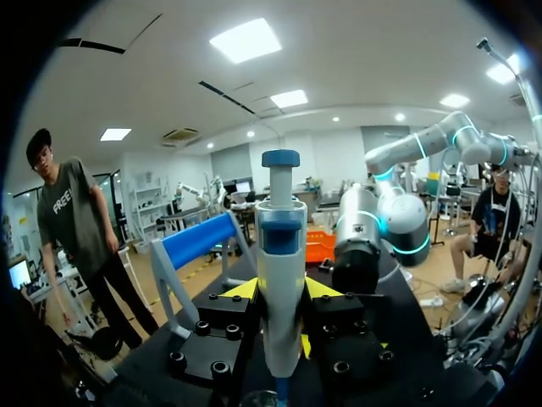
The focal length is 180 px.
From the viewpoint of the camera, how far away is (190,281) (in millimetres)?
2045

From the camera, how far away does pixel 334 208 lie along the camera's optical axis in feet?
6.20

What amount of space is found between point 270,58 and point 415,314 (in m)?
2.52

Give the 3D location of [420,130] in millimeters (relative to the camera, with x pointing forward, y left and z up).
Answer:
(4150, -4668, 2721)

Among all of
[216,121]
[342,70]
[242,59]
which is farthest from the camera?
[216,121]

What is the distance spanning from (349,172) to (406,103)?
9.041 feet

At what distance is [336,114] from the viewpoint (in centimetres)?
370.0

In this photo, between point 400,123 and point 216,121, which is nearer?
point 216,121

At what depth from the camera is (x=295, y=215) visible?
0.08 meters

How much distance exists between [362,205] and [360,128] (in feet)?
18.22

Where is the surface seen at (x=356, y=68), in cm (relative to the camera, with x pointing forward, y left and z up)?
(178.4, -110.3, 206.1)

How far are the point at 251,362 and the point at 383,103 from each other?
4499mm

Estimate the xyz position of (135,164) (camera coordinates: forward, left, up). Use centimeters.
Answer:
(339.0, 372.1, 123.3)

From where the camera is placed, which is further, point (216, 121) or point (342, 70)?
point (216, 121)

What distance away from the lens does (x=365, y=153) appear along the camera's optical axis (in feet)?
15.84

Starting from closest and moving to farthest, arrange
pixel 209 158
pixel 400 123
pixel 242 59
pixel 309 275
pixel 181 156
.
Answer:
pixel 309 275 → pixel 242 59 → pixel 400 123 → pixel 181 156 → pixel 209 158

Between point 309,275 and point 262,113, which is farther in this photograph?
point 262,113

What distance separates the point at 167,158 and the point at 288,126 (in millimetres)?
3645

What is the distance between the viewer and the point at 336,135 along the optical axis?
4.93 m

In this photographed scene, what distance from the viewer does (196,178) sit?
18.562 feet

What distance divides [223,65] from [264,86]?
918mm

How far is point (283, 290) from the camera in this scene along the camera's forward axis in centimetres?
8.4

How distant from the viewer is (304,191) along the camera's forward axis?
4.28m
